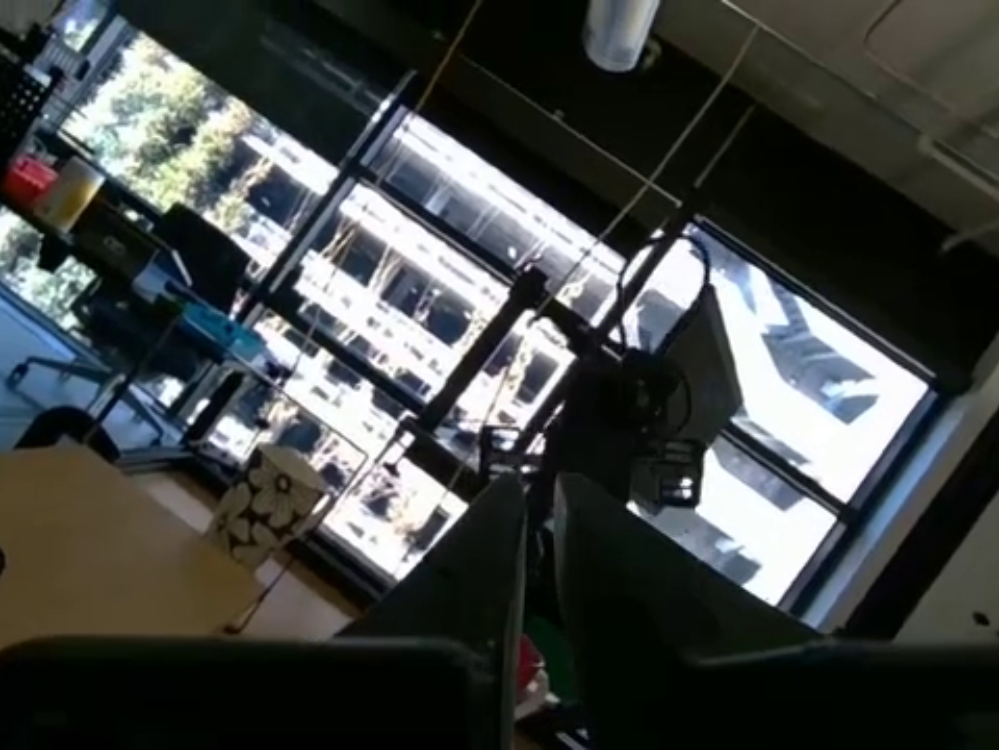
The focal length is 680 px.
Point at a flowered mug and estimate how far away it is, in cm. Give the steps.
Pixel: (273, 507)
Edge pixels: (240, 480), (294, 534)
Apparent size = sqrt((294 - 240)^2 + (534 - 480)^2) = 76 px
Actual size ≈ 5.6 cm
Distance = focal length * actual size / apparent size = 680 * 5.6 / 76 = 50.1 cm
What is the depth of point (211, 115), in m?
3.346
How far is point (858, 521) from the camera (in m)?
3.183
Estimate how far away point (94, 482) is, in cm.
50.7
